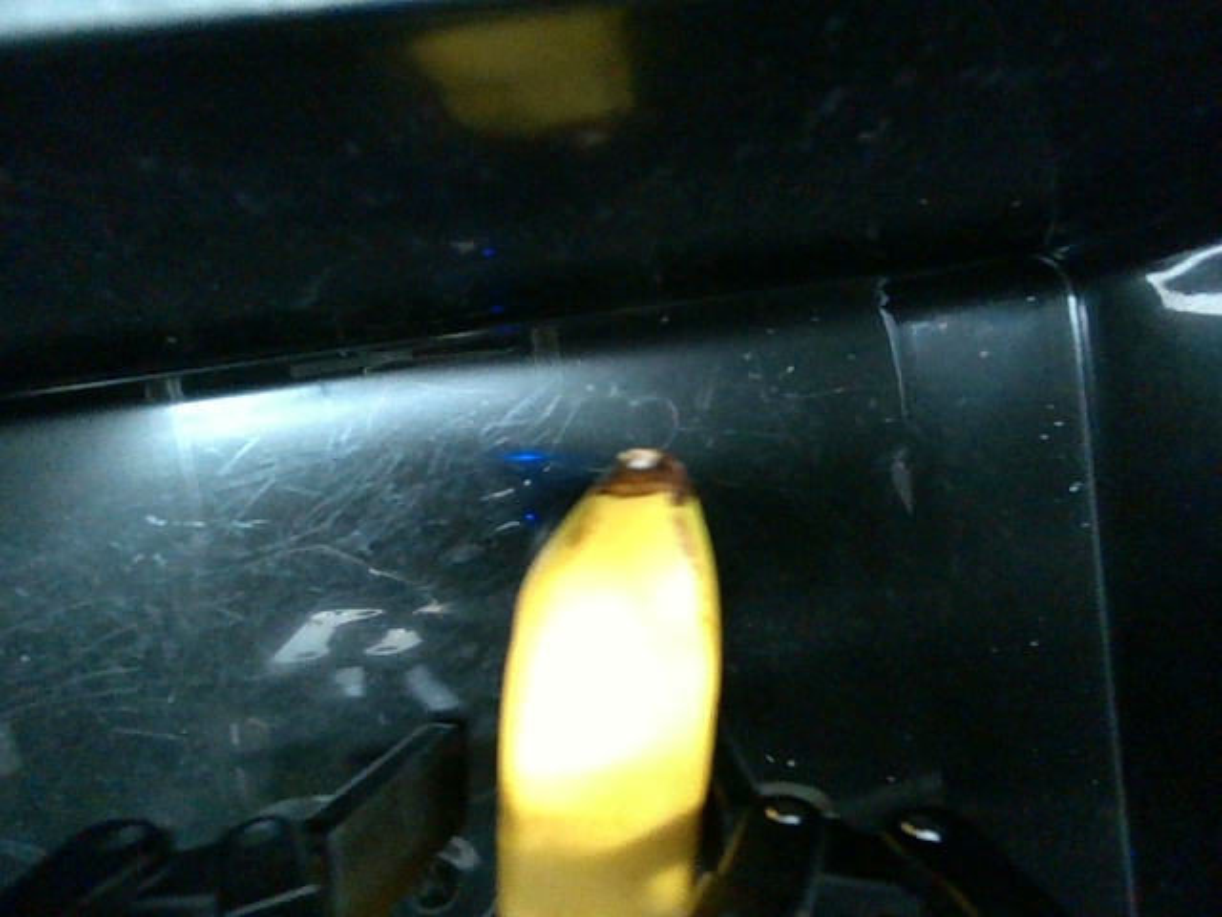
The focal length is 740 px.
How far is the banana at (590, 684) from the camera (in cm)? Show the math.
True span ≈ 3.1 cm
Opposite edges: (504, 676), (717, 696)
Apparent span = sqrt((717 - 504)^2 + (696 - 676)^2) = 214 px
Depth = focal length * true span / apparent span = 740 * 3.1 / 214 = 10.7 cm
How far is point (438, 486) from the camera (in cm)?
14.8
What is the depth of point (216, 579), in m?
0.145
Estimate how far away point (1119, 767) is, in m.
0.163
